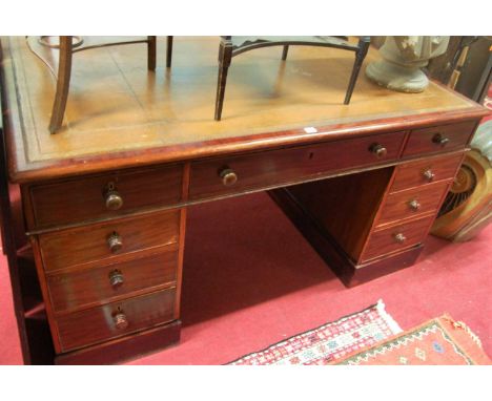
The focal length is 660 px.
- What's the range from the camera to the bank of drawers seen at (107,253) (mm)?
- About 2102 millimetres.
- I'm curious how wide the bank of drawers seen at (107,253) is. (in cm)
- About 49.0 centimetres.
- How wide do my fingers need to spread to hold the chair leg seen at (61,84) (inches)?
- About 1.4 inches.
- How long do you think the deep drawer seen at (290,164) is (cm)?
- About 71.6 centimetres.
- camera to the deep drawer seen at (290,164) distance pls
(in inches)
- About 86.9 inches.
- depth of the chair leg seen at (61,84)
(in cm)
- About 189.0 centimetres.
